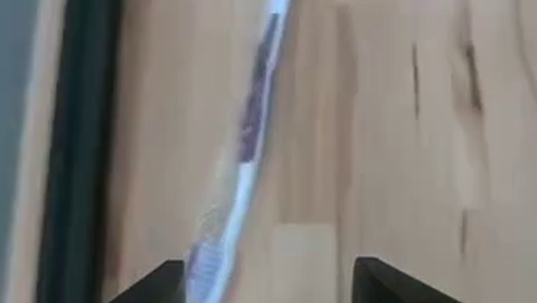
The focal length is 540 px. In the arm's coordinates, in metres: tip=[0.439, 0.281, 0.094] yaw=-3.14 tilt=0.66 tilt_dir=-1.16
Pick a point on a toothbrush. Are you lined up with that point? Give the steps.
Toothbrush: at (213, 255)
Going straight down, the gripper lands at: (332, 297)
Offset right in the picture ≈ -0.043 m
Offset up in the picture ≈ 0.016 m
Picture right, in the arm's axes = (cos(yaw), sin(yaw)) = (cos(-3.14), sin(-3.14)) = (-1.000, -0.002)
Picture up, in the arm's axes = (-sin(yaw), cos(yaw)) = (0.002, -1.000)
Move = offset right * picture right + offset up * picture up = -0.043 * (-1.000, -0.002) + 0.016 * (0.002, -1.000) = (0.043, -0.016) m
New position = tip + move = (0.439, 0.281) + (0.043, -0.016) = (0.482, 0.265) m
Length of the move = sqrt(0.043^2 + (-0.016)^2) = 0.046 m
Lined up (within 0.02 m)? 0.046 >= 0.02, so no
